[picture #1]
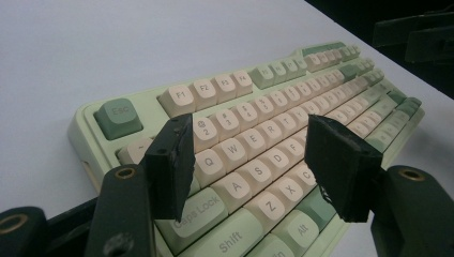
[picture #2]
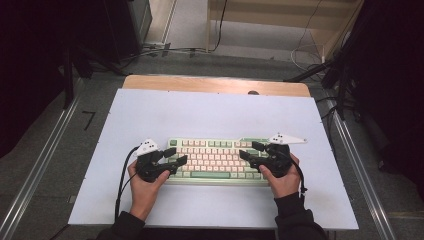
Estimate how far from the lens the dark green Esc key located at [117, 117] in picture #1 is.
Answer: It's roughly 118 millimetres from the lens.
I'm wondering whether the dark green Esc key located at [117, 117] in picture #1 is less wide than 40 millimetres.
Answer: Yes
